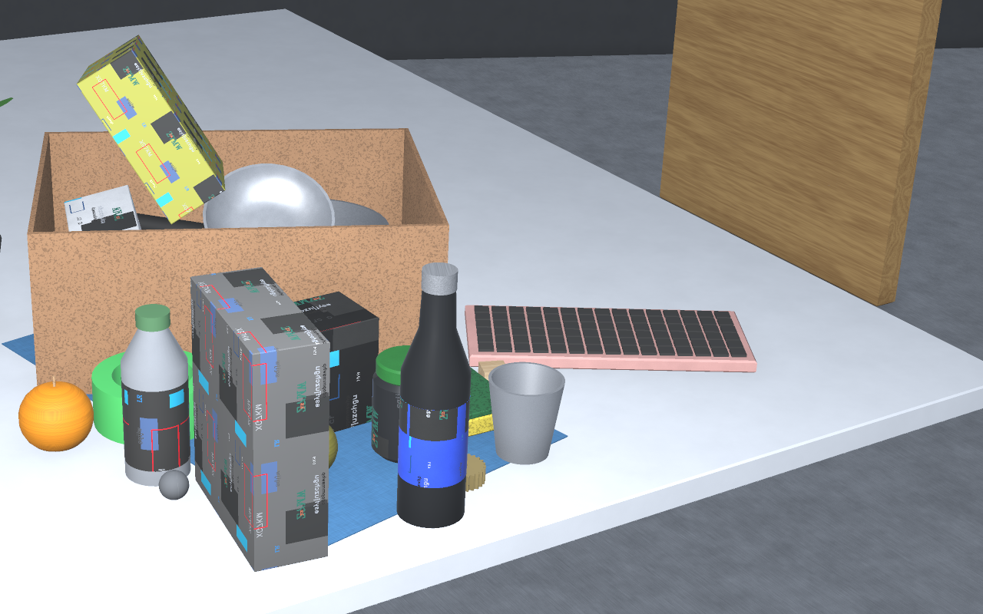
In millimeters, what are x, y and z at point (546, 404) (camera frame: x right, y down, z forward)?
(50, 89, 1574)

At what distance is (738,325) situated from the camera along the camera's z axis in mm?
1885

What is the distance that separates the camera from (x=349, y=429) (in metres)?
1.651

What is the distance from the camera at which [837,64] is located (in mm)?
3586

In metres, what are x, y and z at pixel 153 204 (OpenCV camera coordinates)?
(-0.379, -0.115, 1.932)

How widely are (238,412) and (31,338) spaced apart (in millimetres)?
494

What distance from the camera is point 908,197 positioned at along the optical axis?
355.2cm

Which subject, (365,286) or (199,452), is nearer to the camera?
(199,452)

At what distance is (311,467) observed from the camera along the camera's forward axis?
140.1 centimetres

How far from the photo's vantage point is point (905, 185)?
3.531 metres

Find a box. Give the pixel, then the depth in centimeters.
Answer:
(153,129), 167.8 centimeters

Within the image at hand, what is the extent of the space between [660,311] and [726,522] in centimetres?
98.0

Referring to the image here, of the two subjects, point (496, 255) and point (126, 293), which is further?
point (496, 255)

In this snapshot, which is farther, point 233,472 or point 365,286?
point 365,286

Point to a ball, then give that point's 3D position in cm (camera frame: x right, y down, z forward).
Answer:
[173, 484], at (-27.7, 15.5, 150.3)

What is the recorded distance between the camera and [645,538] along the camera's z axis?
2.739 m

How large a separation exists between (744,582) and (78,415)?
1356mm

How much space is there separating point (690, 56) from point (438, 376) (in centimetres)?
266.5

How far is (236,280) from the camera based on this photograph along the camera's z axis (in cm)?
146.4
